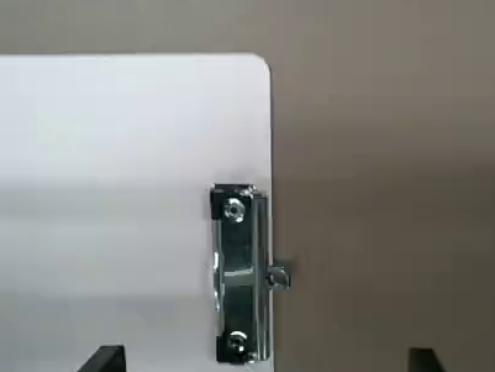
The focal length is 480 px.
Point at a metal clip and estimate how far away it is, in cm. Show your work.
Position in the image: (246, 273)
Edges: (247, 184), (254, 361)
Size in the image = sqrt((254 - 247)^2 + (361 - 184)^2) = 177 px
Physical size: about 9.6 cm
Distance from the camera = focal length * physical size / size in the image = 480 * 9.6 / 177 = 26.0 cm
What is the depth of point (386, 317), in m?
0.257
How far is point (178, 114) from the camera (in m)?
0.236
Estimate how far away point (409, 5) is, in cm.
22.2
